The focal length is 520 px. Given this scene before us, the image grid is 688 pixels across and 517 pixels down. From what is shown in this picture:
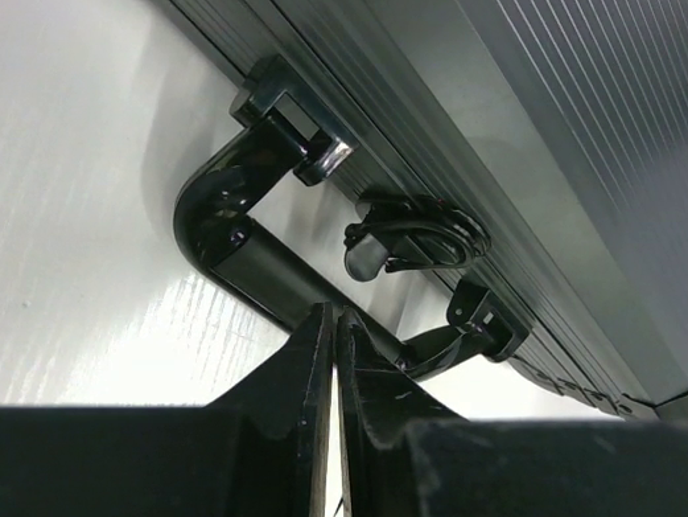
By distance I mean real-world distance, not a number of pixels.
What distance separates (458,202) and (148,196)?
10.0 cm

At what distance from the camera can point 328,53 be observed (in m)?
0.126

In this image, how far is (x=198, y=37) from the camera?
0.159 meters

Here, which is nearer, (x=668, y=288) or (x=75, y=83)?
(x=75, y=83)

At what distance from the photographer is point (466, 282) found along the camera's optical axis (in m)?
0.212

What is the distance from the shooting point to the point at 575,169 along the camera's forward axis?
144 mm

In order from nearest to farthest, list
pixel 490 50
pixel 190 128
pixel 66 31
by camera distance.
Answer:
1. pixel 490 50
2. pixel 66 31
3. pixel 190 128

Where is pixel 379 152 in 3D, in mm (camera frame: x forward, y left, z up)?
(157, -11, 32)

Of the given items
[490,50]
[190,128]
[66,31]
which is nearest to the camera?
[490,50]

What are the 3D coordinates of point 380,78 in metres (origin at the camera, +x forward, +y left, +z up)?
(0.125, -0.009, 0.043)

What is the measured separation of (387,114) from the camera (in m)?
0.137

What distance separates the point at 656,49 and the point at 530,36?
0.065 meters

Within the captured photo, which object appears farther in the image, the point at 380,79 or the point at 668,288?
the point at 668,288

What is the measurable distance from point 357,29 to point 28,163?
105 millimetres

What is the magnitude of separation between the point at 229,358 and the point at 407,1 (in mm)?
138

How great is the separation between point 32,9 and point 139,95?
0.036m

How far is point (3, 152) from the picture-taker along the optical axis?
145 millimetres

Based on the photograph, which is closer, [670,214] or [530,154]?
[530,154]

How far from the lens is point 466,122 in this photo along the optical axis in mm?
125

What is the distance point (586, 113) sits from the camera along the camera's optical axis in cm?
14.4

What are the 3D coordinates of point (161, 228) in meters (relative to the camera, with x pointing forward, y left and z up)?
(0.173, 0.062, 0.010)

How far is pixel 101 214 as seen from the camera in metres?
0.162

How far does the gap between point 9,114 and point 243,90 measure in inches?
2.68
